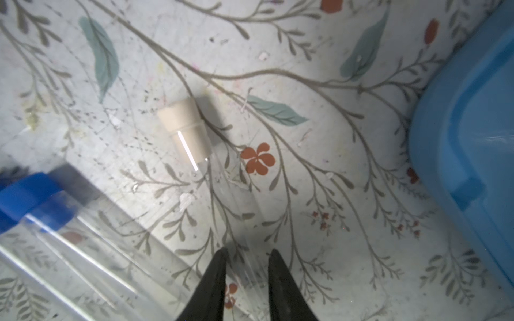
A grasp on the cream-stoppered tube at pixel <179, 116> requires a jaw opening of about 1.5 cm.
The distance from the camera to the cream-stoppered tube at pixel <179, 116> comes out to 7.4 cm.
